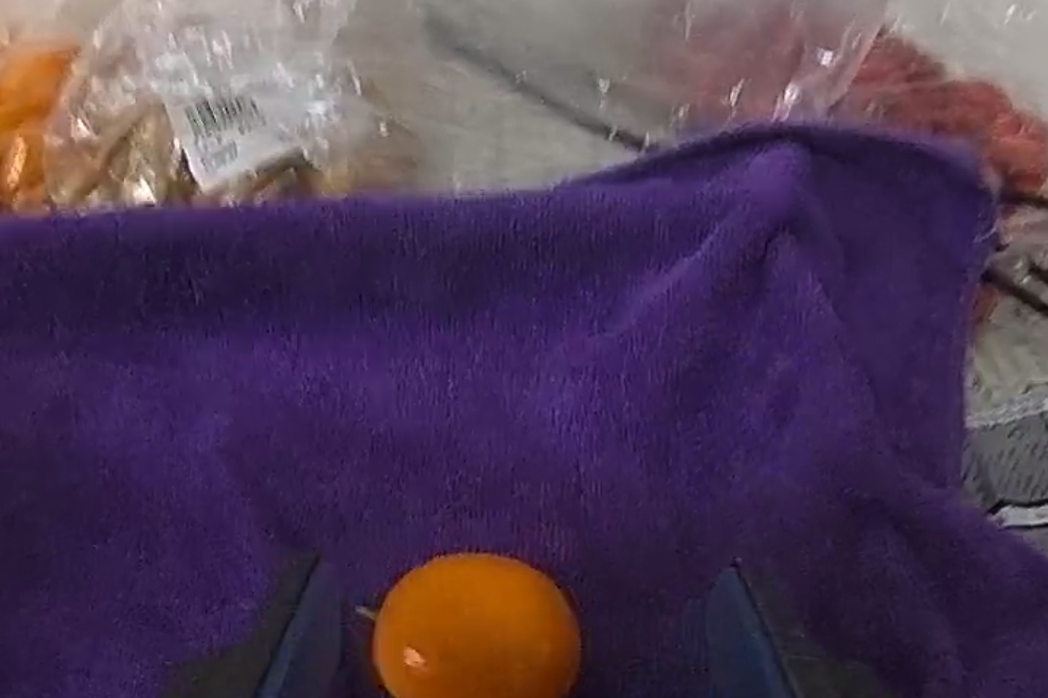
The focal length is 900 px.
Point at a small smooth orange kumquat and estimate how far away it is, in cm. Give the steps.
Location: (477, 643)
Edge pixels: (372, 635), (581, 654)
Size in pixels = √((581 - 372)² + (654 - 635)²) = 210 px
Real size ≈ 3.4 cm
Distance = focal length · real size / size in pixels = 900 · 3.4 / 210 = 14.6 cm
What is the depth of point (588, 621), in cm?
16.0
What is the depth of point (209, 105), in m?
0.221
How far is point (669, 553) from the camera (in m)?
0.168
